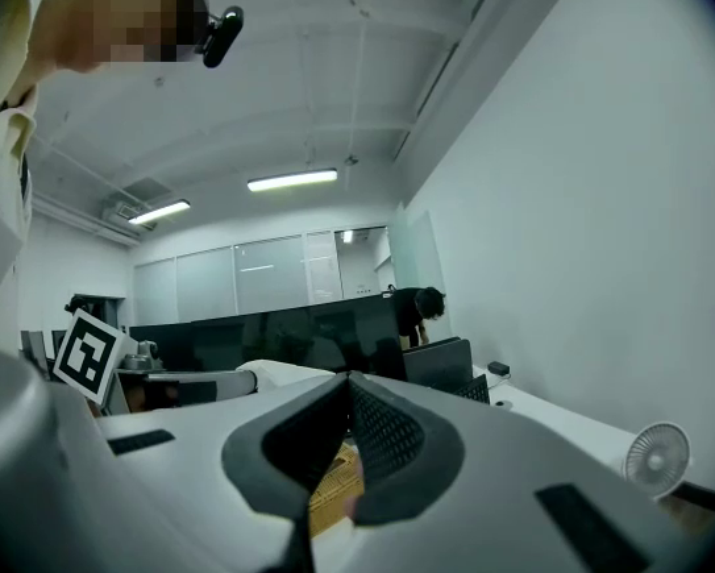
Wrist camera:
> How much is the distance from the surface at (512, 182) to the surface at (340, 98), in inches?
84.0
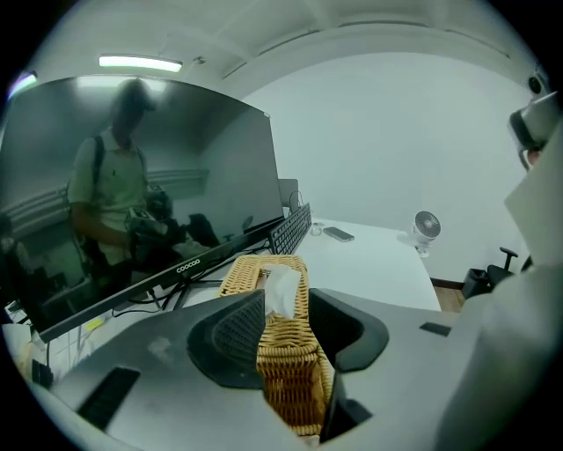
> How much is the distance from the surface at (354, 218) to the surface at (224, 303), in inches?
30.9
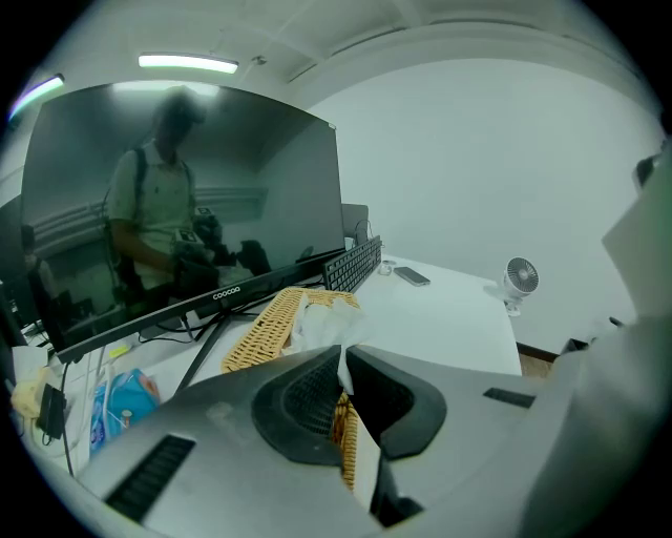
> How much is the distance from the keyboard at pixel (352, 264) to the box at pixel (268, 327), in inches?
11.2
